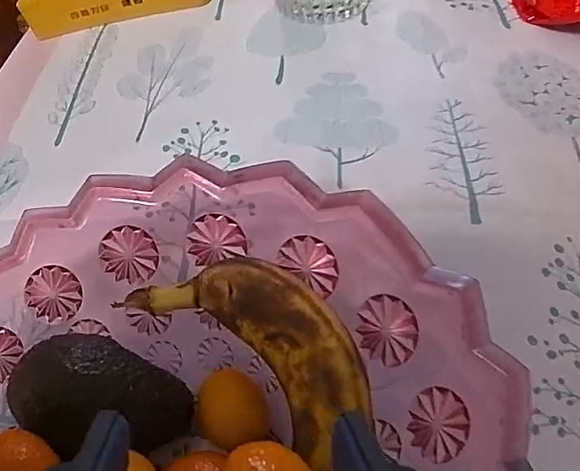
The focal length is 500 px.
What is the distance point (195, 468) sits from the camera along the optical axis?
0.584 ft

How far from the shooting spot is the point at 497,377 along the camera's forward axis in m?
0.153

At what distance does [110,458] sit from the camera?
0.299 ft

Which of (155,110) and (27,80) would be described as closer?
(155,110)

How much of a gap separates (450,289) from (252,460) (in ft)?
0.299

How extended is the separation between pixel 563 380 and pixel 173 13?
15.80 inches

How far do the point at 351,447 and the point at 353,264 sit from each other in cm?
10.5

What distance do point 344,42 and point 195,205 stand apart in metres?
0.203

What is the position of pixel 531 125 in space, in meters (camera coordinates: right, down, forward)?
(0.159, -0.075, 0.292)

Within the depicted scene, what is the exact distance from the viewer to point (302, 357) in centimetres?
17.9

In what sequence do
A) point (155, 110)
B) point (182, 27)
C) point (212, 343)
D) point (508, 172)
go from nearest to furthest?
point (212, 343) < point (508, 172) < point (155, 110) < point (182, 27)

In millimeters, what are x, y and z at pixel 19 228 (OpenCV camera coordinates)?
(-128, -6, 210)

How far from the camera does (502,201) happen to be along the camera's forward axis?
266mm

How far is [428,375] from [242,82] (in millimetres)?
241

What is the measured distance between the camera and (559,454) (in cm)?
19.5

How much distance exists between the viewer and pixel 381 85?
0.320 meters

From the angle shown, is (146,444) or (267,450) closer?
(267,450)

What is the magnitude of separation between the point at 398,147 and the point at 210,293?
0.155 metres

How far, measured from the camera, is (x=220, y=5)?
39.4cm

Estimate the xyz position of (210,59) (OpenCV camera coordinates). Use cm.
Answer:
(-5.7, -13.5, 35.5)

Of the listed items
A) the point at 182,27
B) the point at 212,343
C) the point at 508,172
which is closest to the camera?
the point at 212,343

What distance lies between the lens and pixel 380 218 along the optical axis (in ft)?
0.617

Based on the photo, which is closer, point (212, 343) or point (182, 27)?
point (212, 343)
